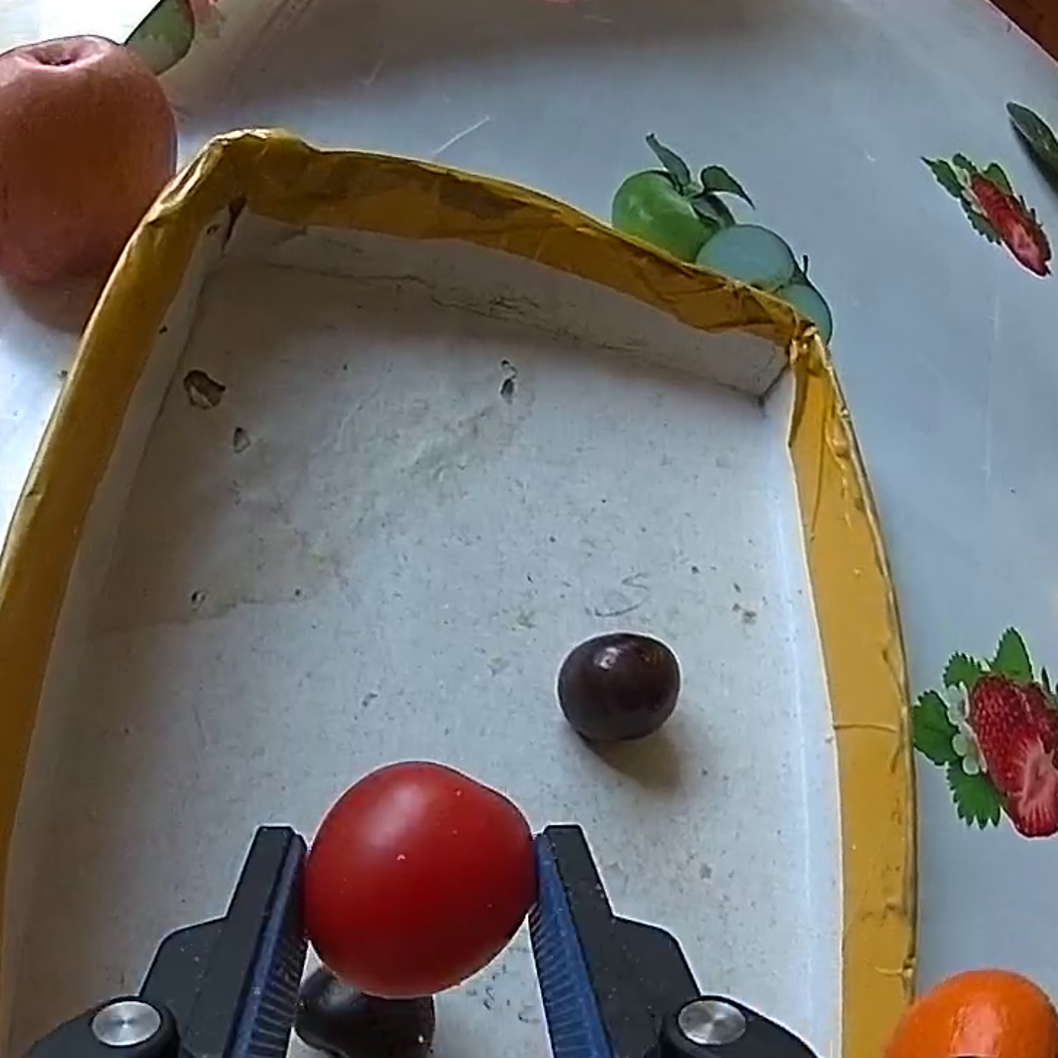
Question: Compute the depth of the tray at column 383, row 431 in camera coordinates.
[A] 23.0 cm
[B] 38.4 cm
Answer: [A]

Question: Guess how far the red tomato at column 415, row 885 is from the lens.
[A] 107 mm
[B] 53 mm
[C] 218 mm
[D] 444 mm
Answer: [A]

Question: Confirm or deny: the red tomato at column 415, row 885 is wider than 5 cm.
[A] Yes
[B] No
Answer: [B]

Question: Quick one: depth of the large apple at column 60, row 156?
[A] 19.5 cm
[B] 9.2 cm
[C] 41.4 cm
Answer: [A]

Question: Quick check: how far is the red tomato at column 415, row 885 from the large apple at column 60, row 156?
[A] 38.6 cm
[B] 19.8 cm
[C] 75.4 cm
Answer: [B]

